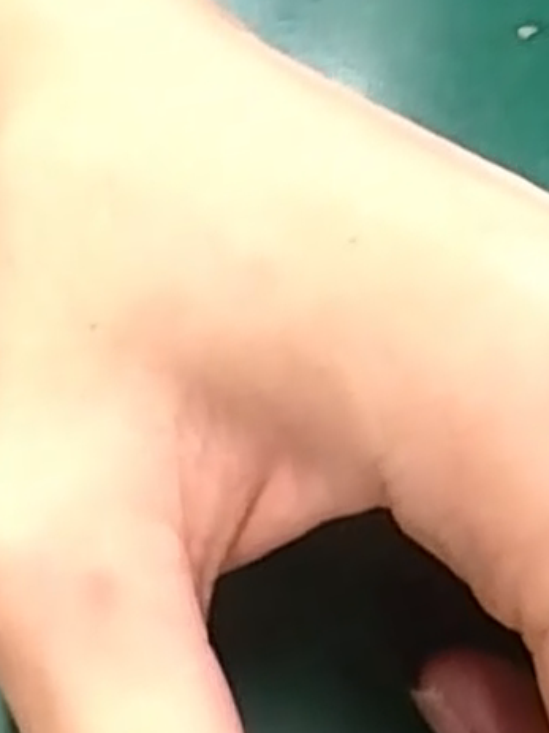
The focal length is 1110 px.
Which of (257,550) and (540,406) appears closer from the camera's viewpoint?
(540,406)

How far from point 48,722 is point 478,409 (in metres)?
0.049

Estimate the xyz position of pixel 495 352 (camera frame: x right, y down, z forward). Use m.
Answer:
(0.018, -0.001, 0.089)

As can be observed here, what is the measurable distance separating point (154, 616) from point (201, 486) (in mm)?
13

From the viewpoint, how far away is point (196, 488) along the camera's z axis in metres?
0.109

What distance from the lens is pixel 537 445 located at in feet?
0.281

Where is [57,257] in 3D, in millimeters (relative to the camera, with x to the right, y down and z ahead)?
(-23, -12, 118)

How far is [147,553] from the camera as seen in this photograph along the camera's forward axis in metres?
0.105

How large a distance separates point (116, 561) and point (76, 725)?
15mm

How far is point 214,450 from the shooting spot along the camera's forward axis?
108 millimetres

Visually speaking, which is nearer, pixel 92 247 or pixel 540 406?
pixel 540 406

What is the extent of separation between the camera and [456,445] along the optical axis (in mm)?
90

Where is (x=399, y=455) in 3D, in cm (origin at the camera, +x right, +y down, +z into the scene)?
(1.0, 0.7, 9.3)

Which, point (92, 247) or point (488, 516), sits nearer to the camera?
point (488, 516)

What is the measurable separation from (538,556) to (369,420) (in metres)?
0.018

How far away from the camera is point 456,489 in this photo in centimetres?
9.0

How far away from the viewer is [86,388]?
0.361 ft

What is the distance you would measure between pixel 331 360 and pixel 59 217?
39 mm

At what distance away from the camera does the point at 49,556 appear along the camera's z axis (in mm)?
102

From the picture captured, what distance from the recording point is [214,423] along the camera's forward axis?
107 millimetres
